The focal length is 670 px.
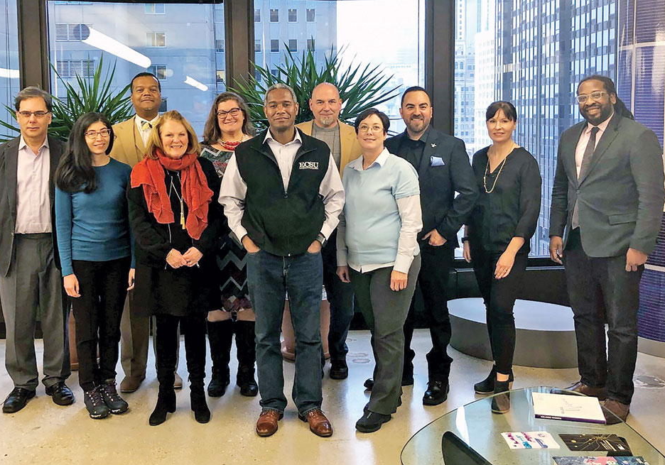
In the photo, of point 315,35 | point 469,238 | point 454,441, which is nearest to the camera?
point 454,441

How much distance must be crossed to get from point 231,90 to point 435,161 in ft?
6.97

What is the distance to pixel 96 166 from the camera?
359 centimetres

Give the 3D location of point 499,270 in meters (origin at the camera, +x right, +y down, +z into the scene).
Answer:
(0.90, 0.21, 3.64)

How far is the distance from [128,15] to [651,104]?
3.89m

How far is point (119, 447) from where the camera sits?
3.26m

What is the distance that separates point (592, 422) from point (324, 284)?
1936 millimetres

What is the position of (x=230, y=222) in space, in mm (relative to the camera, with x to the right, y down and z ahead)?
(-510, -50, 3362)

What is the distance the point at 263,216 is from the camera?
3286 millimetres

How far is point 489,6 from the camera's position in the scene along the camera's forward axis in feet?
17.6

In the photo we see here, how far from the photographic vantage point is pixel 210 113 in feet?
12.5

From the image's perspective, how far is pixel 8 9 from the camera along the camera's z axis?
16.8ft

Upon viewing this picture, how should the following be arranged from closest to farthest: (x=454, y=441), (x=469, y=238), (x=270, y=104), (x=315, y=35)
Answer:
1. (x=454, y=441)
2. (x=270, y=104)
3. (x=469, y=238)
4. (x=315, y=35)

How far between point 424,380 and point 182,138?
2077 mm

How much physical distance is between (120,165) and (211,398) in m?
1.42

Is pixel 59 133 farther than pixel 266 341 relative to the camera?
Yes

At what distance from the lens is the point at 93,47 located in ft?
17.3

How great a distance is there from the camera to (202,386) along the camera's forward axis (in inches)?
142

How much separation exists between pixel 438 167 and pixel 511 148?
16.7 inches

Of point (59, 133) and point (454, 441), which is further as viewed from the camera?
point (59, 133)

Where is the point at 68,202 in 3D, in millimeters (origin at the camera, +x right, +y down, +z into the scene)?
(-1379, -156, 3506)

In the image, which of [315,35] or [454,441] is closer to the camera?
[454,441]

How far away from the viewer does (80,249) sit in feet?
11.6
